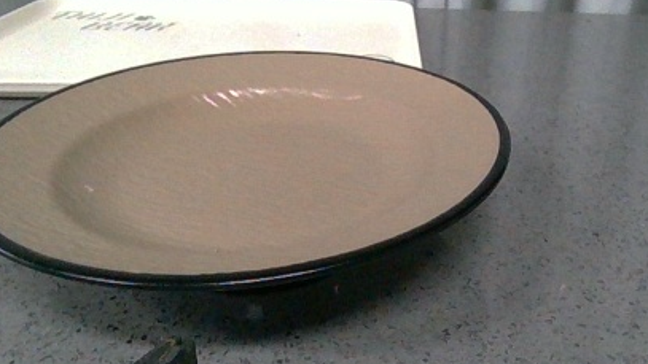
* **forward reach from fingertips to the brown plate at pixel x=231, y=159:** 21.4 centimetres
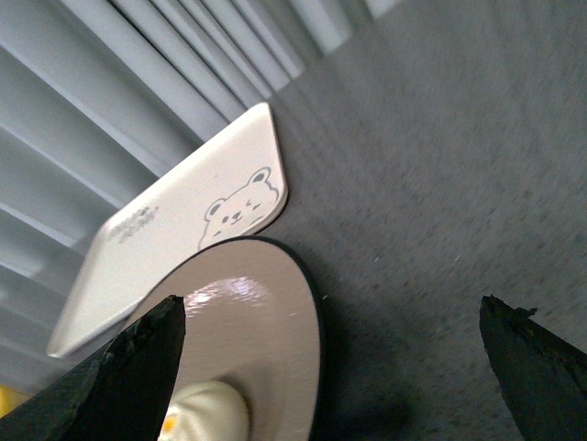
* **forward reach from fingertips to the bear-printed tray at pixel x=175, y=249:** 29.7 centimetres
